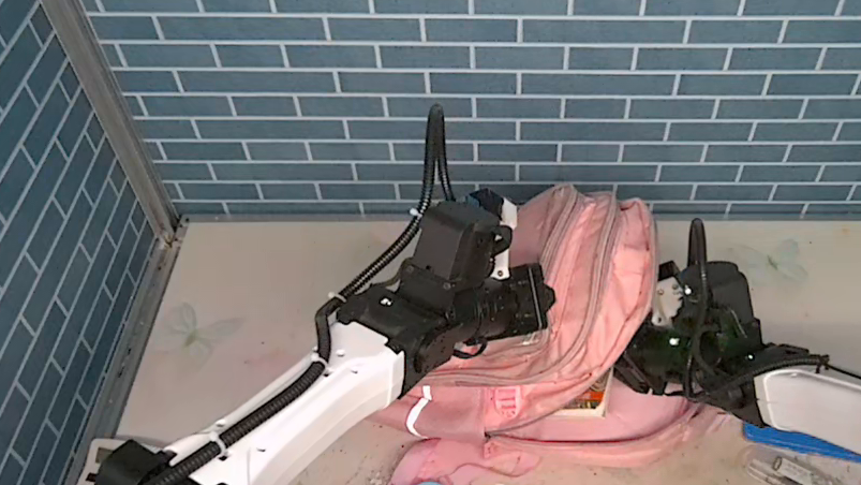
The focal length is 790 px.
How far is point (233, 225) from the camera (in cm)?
126.4
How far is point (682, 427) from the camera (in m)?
0.937
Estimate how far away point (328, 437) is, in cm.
55.8
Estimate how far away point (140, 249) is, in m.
1.214
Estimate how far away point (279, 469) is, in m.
0.510
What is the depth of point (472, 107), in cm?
111.6
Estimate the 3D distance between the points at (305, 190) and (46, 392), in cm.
46.2
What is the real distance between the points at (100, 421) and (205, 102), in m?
0.457
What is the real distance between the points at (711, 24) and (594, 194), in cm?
28.6
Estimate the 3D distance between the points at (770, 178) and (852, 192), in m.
0.144
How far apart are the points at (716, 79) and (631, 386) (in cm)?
44.8
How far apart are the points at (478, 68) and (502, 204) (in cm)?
34.5
